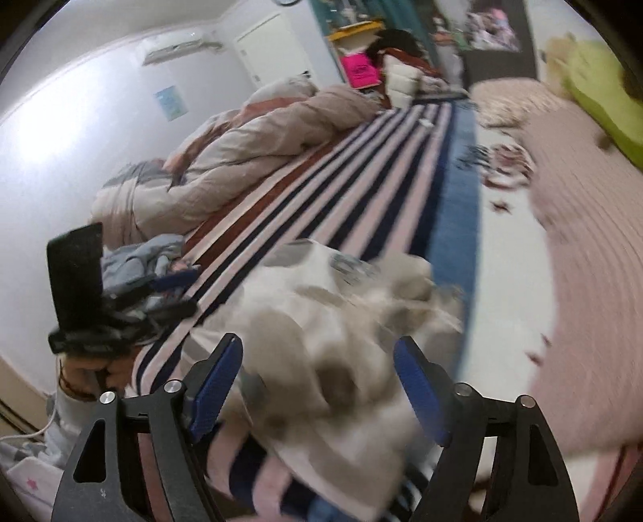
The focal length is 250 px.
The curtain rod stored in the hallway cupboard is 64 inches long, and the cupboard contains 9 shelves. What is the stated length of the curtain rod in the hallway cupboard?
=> 64 inches
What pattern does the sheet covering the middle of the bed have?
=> The sheet has a pattern of stripes.
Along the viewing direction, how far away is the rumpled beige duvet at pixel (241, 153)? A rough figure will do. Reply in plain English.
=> 73cm or so.
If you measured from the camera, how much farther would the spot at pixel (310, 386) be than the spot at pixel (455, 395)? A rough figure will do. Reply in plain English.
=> The gap is 10cm.
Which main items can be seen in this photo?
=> A bed, bedding, a green plush, a wall-mounted air conditioner, a door, a hand and gripper jaws.
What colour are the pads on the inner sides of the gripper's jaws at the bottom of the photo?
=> The pads are blue.
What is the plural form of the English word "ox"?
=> Oxen
